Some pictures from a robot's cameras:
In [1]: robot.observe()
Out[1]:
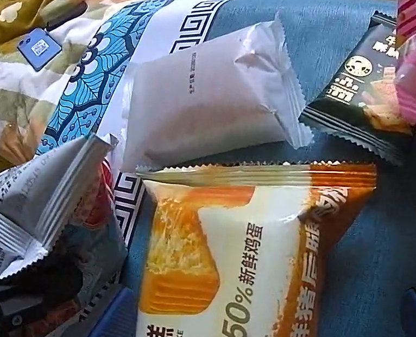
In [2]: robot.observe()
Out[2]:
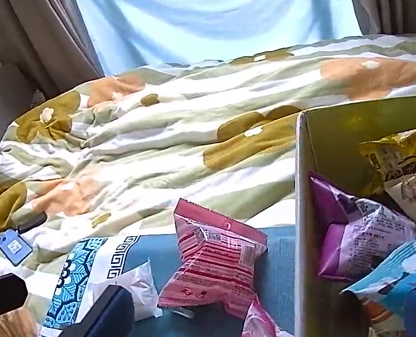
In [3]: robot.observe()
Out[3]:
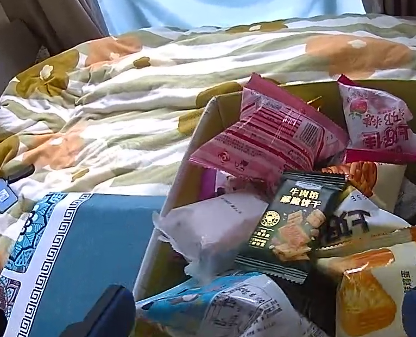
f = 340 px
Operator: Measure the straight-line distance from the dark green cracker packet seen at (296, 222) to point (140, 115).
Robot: 33.4 inches.
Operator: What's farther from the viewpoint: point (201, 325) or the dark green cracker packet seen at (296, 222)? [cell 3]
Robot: The dark green cracker packet seen at (296, 222).
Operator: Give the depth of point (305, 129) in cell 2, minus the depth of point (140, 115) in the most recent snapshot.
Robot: -25.9 inches.
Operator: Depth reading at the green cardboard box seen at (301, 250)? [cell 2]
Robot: 8.8 inches.
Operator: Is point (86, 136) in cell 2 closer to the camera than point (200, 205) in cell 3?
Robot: No.
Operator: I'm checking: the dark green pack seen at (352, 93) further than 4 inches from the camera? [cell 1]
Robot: Yes.
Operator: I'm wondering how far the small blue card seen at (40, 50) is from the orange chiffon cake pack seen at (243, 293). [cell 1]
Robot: 30.0 inches.
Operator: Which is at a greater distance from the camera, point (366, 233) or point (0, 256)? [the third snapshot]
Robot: Point (0, 256).
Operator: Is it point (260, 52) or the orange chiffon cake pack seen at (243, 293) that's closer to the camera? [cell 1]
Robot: The orange chiffon cake pack seen at (243, 293).
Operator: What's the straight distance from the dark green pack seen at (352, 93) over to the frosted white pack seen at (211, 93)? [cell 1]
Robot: 2.5 inches.
